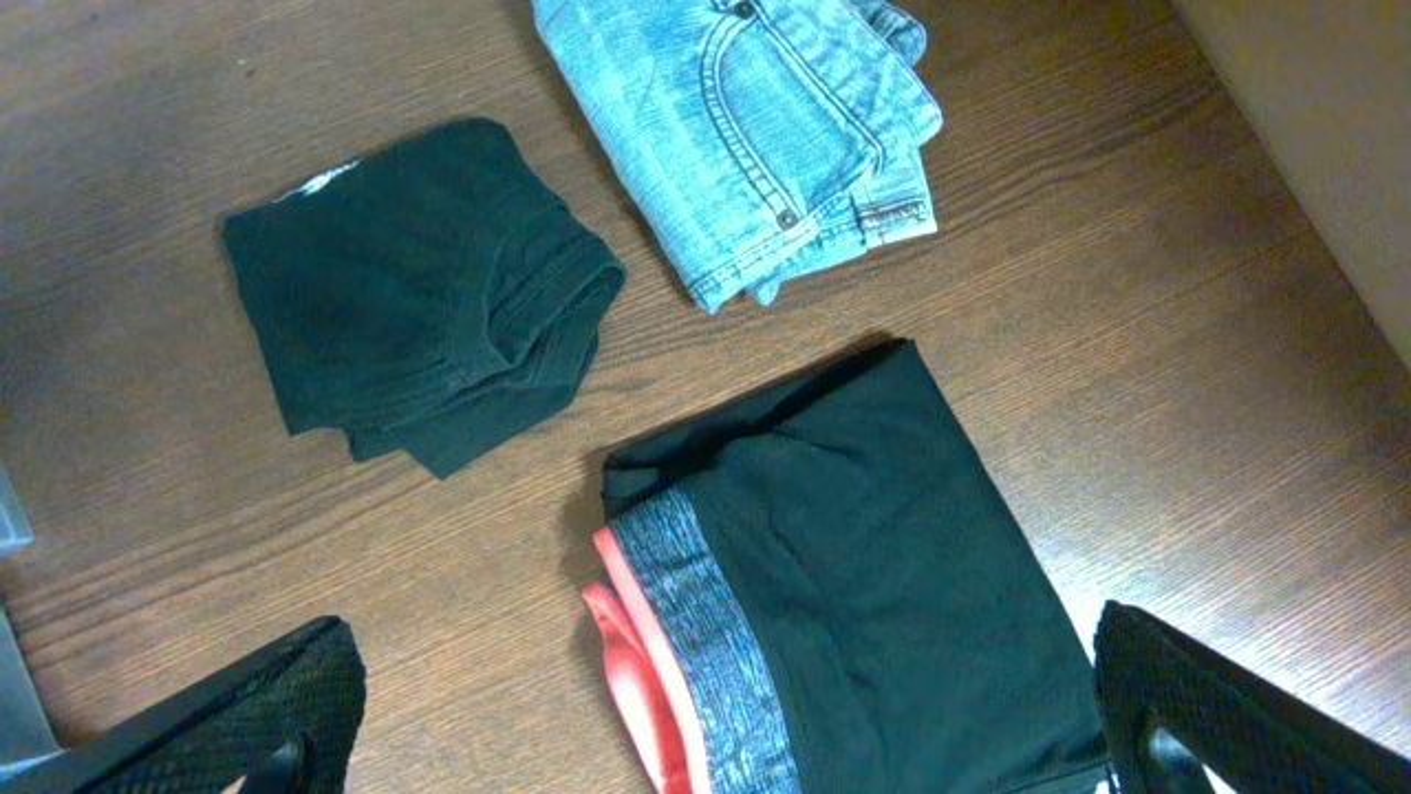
The black garment at <428, 279> has a depth from the camera of 33.8 cm.
The z-distance from the camera to the blue garment at <761, 109> is 35.1 cm.
The real width of the black garment at <428, 279> is roughly 16.3 cm.
